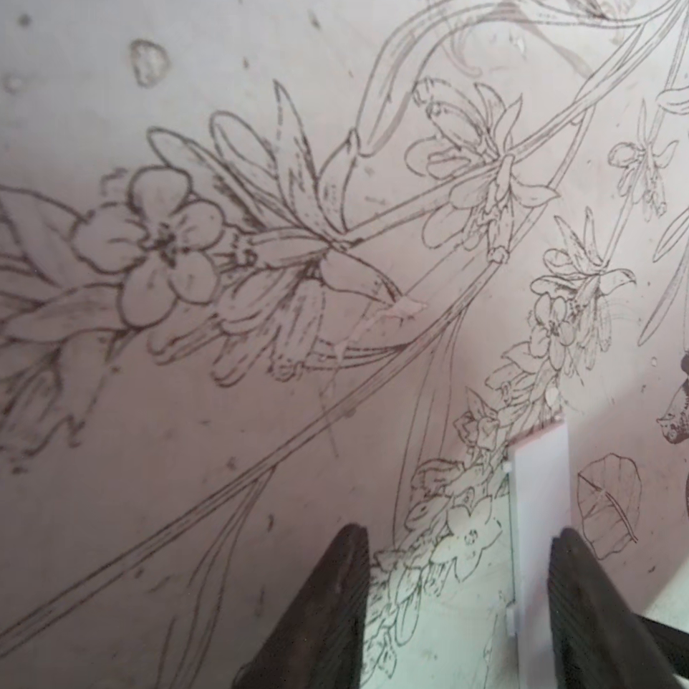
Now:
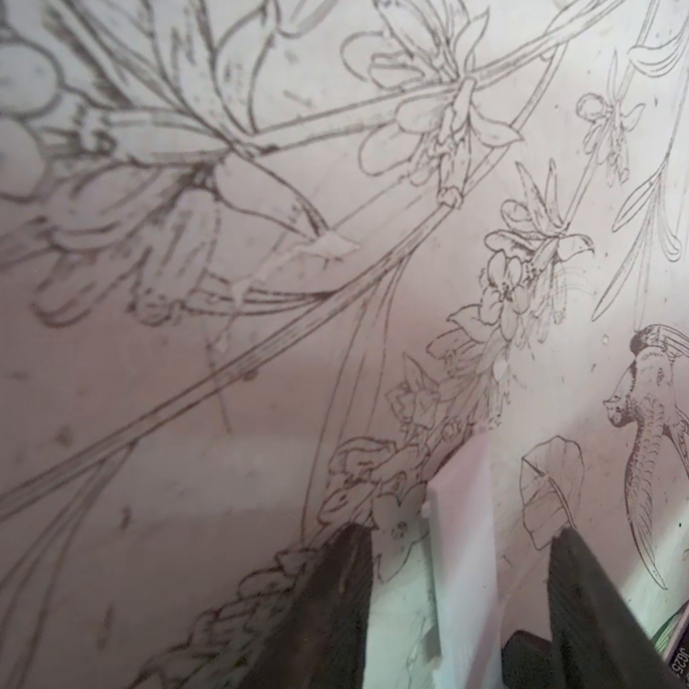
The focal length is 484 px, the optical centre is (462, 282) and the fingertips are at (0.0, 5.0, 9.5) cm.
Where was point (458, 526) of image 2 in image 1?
[520, 534]
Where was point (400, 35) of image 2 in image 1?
[450, 135]
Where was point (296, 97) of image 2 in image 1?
[374, 199]
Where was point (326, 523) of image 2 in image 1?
[411, 529]
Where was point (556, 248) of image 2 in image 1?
[598, 284]
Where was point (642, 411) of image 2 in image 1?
out of view
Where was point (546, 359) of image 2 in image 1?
[595, 383]
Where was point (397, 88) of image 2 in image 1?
[449, 176]
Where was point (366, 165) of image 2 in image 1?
[428, 240]
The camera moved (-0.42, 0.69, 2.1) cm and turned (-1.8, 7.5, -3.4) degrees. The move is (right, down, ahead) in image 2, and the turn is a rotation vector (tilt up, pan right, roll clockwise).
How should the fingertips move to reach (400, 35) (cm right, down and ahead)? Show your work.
Match in image 1: (450, 135)
Lens distortion: small
Corrected for the turn = (450, 135) rotated by (1.8, -7.5, 3.4) degrees = (395, 114)
Shift in y = 114 - 35 = 79 px
Pixels from centre = 114 - 282 = -168 px
Depth = (focal length * move down - pixels from centre * move ahead) / shift = (484 * 0.69 - (-168) * 2.1) / 79 = (333.96 - (-352.8)) / 79 = 686.76 / 79 = 8.7 cm
Right of the camera: about -1.1 cm
Down from the camera: about -4.2 cm
From the fingertips = (right, down, depth) - fingertips = (-1.1, -4.2, 8.7) - (0.0, 5.0, 9.5) = (-1.1, -9.2, -0.8) cm
If I closed now, would that point be between the fingertips? no
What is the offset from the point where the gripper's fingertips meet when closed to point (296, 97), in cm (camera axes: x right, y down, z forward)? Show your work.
Match in image 1: (374, 199)
Lens distortion: small
Corrected for the turn = (374, 199) rotated by (1.8, -7.5, 3.4) degrees = (312, 173)
Shift in y = 173 - 97 = 76 px
Pixels from centre = 173 - 282 = -109 px
Depth = (focal length * move down - pixels from centre * move ahead) / shift = (484 * 0.69 - (-109) * 2.1) / 76 = (333.96 - (-228.9)) / 76 = 562.86 / 76 = 7.4 cm
Right of the camera = (x - centre x) * depth / focal length = (296 - 462) * 7.4 / 484 = -2.5 cm
Down from the camera = (y - centre y) * depth / focal length = (97 - 282) * 7.4 / 484 = -2.8 cm
From the fingertips = (right, down, depth) - fingertips = (-2.5, -2.8, 7.4) - (0.0, 5.0, 9.5) = (-2.5, -7.8, -2.1) cm
If I closed now, would that point be between the fingertips? no
